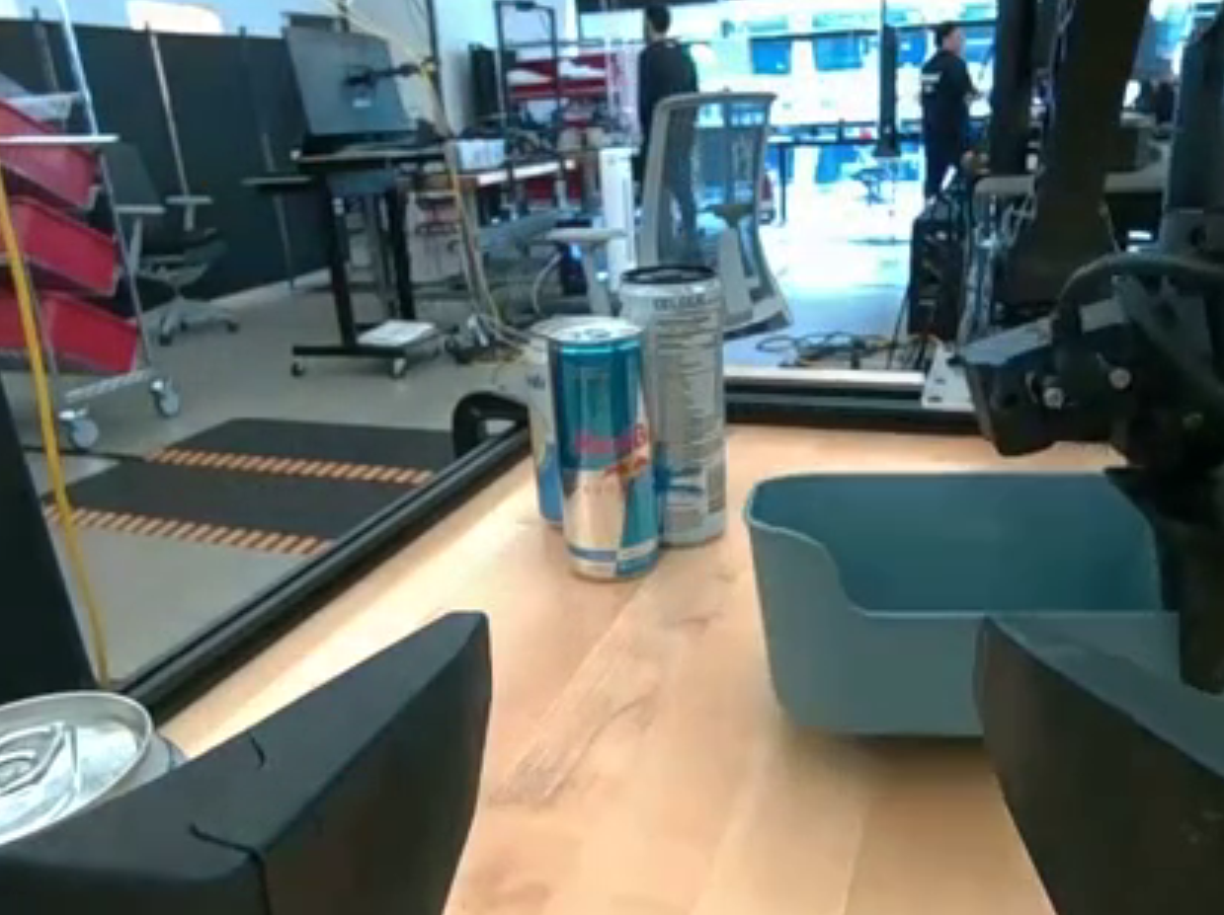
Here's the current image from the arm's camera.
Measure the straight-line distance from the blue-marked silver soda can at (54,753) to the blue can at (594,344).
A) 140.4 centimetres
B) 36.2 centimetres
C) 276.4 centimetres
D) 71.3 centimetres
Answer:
B) 36.2 centimetres
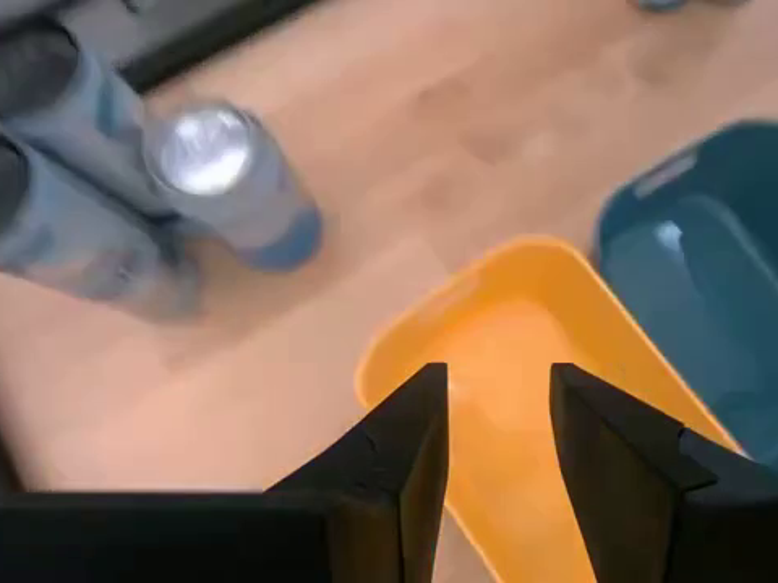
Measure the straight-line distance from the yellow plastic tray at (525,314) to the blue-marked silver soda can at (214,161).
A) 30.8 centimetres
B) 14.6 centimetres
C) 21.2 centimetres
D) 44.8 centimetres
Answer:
C) 21.2 centimetres
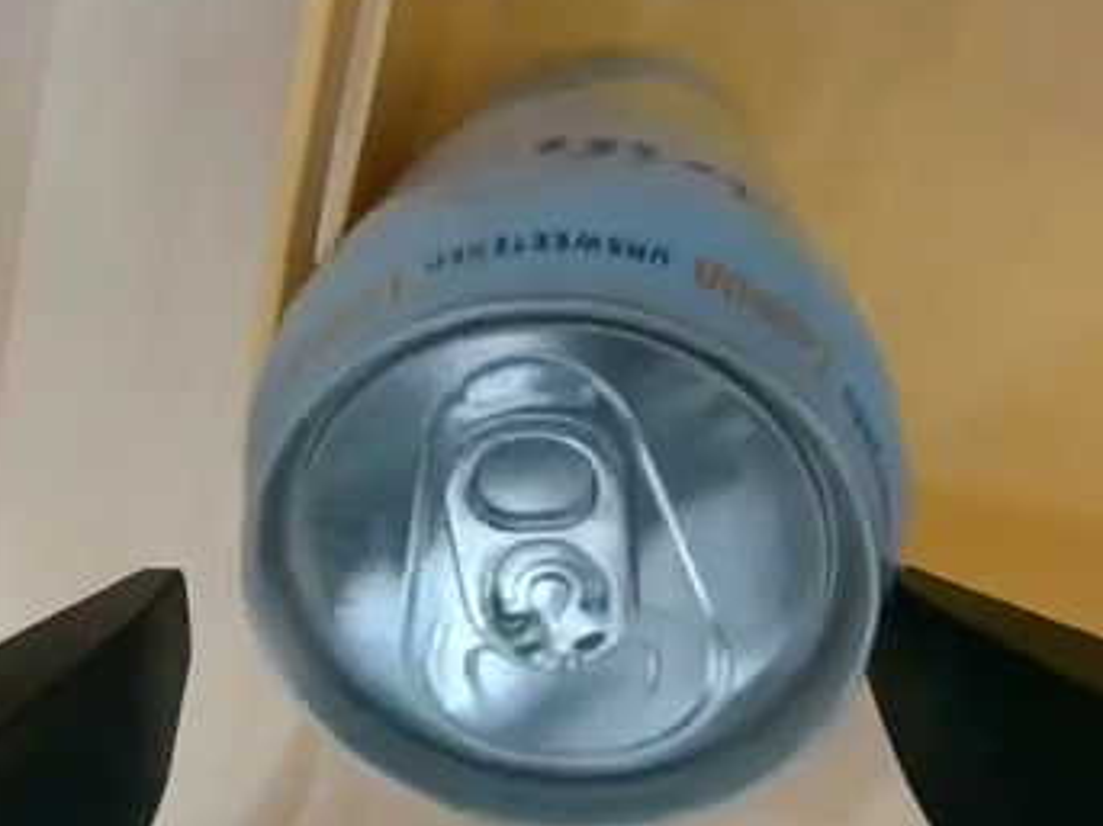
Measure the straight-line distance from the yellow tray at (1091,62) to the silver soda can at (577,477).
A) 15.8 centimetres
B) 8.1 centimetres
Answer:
A) 15.8 centimetres
